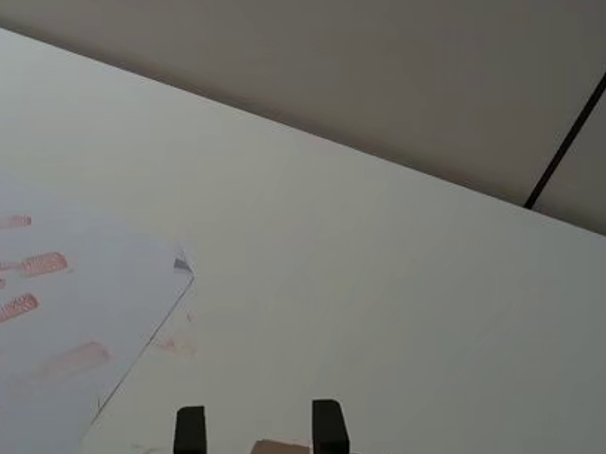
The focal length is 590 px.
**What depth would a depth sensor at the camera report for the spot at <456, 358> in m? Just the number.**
0.277

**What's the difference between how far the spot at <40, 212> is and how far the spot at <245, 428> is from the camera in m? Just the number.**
0.063

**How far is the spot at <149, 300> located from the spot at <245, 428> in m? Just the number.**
0.078

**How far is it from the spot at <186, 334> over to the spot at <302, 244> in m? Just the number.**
0.083

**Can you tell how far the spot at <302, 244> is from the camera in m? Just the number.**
0.311

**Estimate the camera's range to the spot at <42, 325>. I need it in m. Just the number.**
0.247

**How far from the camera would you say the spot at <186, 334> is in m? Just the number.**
0.259

